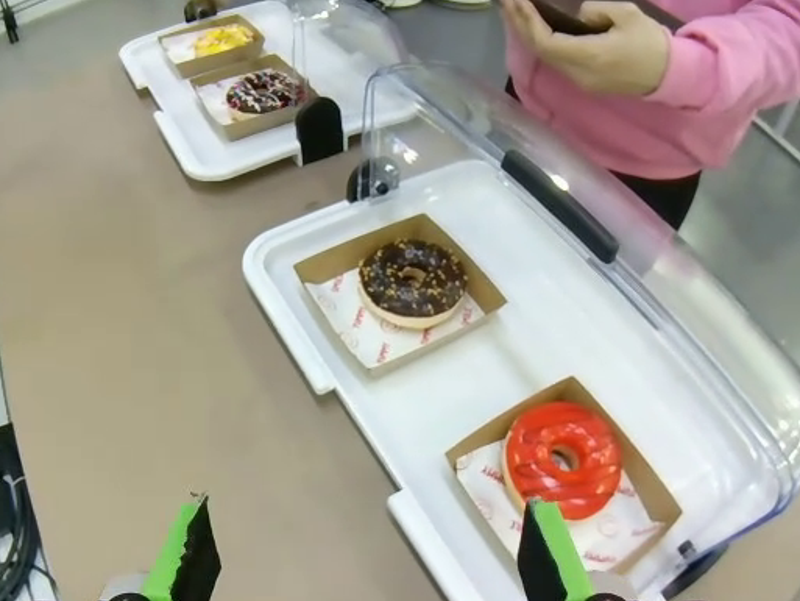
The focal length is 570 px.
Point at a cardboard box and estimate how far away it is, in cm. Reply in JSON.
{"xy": [322, 269], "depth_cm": 50.7}
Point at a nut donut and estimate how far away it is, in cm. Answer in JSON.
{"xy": [412, 283], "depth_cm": 48.6}
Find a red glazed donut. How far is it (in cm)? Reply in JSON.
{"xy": [565, 431], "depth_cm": 39.8}
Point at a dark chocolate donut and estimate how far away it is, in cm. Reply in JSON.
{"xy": [259, 92], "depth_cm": 64.4}
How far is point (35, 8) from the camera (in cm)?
293.5
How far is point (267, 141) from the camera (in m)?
0.637
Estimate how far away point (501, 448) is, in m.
0.416
